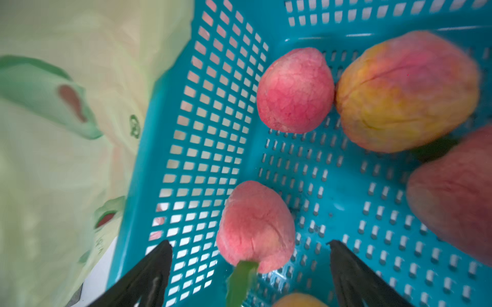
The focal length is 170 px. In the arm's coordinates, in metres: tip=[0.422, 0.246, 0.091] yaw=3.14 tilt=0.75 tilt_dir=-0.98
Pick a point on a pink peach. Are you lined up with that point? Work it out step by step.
Pink peach: at (255, 226)
Spot straight below the gripper: (269, 234)
Gap right in the image: about -0.009 m
Gap up in the image: about 0.005 m
Image right, in the arm's axes = (cos(yaw), sin(yaw)) = (cos(3.14), sin(3.14)) = (-1.000, 0.002)
Image up, in the arm's axes = (-sin(yaw), cos(yaw)) = (-0.002, -1.000)
Move = gap right * image right + gap up * image up = -0.009 * (-1.000, 0.002) + 0.005 * (-0.002, -1.000) = (0.009, -0.005) m
Goal = tip + move = (0.422, 0.246) + (0.009, -0.005) = (0.431, 0.241) m
Distance to move = sqrt(0.009^2 + (-0.005)^2) = 0.010 m
Lined up (within 0.02 m)? 0.010 < 0.02, so yes
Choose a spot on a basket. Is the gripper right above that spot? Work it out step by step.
Basket: at (213, 132)
Spot straight below the gripper: (269, 234)
Gap right in the image: about -0.051 m
Gap up in the image: about 0.075 m
Image right, in the arm's axes = (cos(yaw), sin(yaw)) = (cos(3.14), sin(3.14)) = (-1.000, 0.002)
Image up, in the arm's axes = (-sin(yaw), cos(yaw)) = (-0.002, -1.000)
Move = gap right * image right + gap up * image up = -0.051 * (-1.000, 0.002) + 0.075 * (-0.002, -1.000) = (0.051, -0.075) m
Goal = tip + move = (0.422, 0.246) + (0.051, -0.075) = (0.473, 0.171) m
Distance to move = sqrt(0.051^2 + (-0.075)^2) = 0.091 m
Lined up (within 0.02 m)? 0.091 >= 0.02, so no
